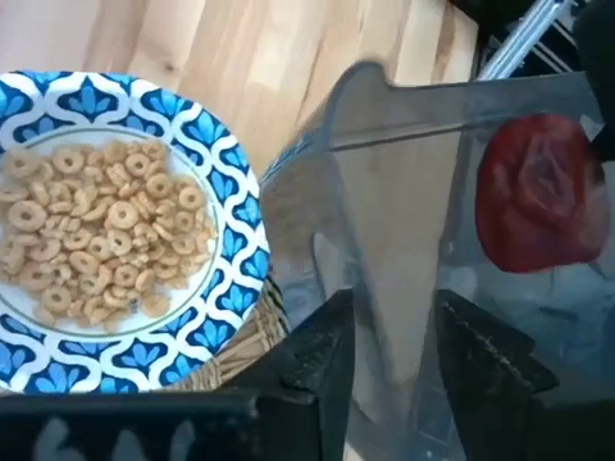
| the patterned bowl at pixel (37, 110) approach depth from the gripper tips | 12.7 centimetres |
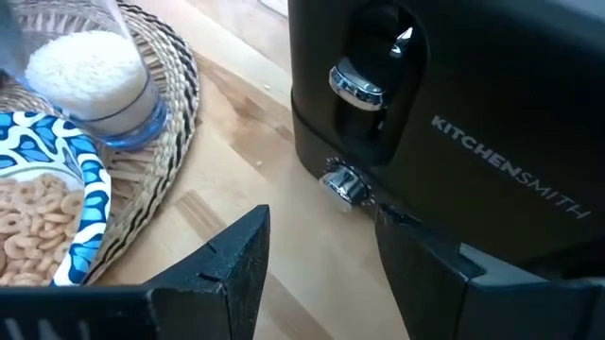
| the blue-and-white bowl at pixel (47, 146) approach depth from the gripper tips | 11.3 centimetres |
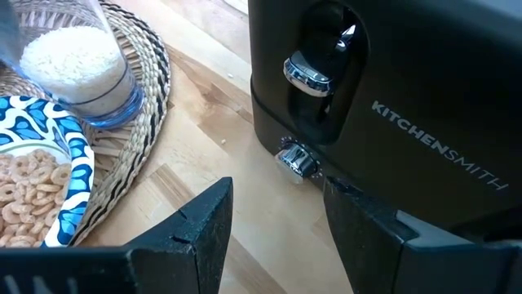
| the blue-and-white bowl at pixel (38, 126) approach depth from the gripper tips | 11.3 centimetres |
